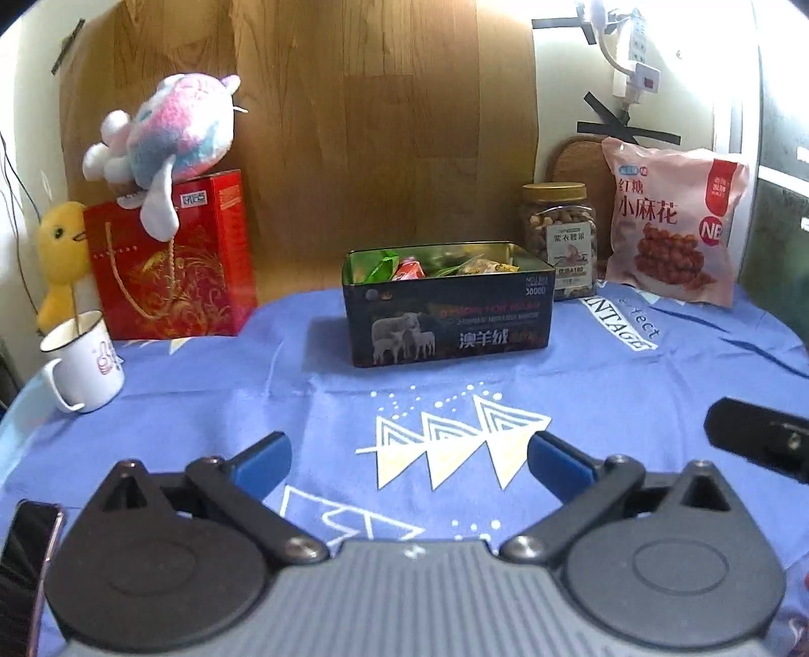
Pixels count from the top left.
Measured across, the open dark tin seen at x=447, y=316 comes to 19.8 cm.
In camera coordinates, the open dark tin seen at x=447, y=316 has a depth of 34.1 cm.
